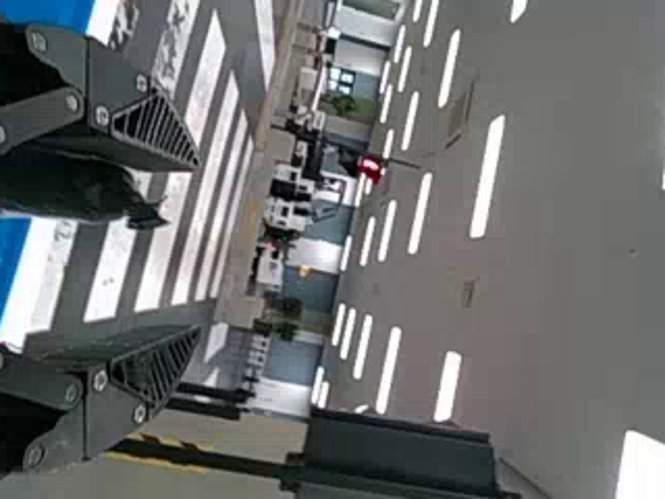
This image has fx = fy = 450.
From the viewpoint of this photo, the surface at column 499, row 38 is 495 cm away.
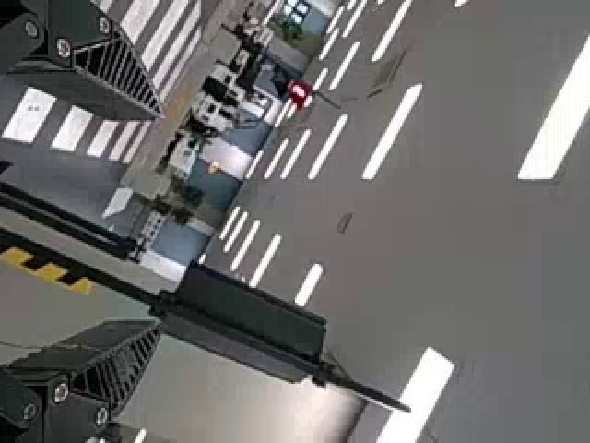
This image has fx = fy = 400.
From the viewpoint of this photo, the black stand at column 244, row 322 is 174 cm away.
